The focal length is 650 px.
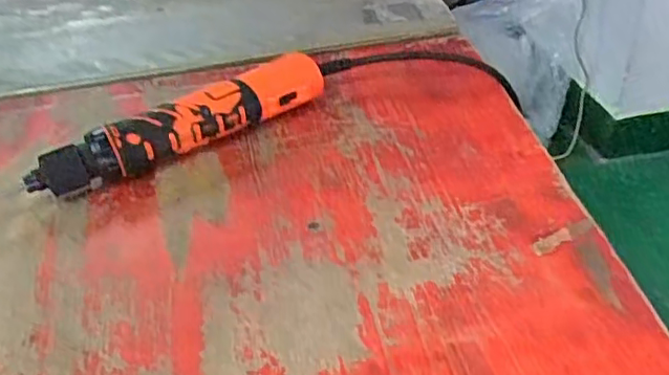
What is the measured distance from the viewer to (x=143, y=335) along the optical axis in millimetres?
378

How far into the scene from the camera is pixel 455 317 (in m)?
0.370

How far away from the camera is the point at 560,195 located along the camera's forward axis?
1.459ft

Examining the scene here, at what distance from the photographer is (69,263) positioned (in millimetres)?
425

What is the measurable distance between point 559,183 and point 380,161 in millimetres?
128

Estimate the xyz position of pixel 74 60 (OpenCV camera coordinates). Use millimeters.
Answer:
(-254, -125, 637)

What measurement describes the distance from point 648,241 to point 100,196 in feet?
4.346

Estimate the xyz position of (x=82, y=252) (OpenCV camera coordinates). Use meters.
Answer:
(-0.169, 0.044, 0.435)

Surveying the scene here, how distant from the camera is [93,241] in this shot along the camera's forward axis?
0.444 meters

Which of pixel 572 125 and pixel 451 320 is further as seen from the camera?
pixel 572 125

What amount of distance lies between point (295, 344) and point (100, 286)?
13.6 cm

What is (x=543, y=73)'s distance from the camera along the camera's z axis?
1634 mm

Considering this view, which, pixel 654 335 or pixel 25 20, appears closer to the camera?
pixel 654 335

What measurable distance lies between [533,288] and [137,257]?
25.0 cm

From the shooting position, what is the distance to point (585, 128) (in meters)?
1.609

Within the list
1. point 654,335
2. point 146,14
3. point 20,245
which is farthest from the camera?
point 146,14

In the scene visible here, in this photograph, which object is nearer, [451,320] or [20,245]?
[451,320]

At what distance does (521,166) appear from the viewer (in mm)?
471

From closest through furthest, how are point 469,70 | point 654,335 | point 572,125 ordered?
1. point 654,335
2. point 469,70
3. point 572,125

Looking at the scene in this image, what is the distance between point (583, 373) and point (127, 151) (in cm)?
33.5

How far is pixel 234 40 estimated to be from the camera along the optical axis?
0.636 meters

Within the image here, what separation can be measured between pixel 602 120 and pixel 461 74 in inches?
46.75

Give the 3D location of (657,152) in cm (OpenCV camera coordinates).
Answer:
(79.2, -8.6, 159.3)
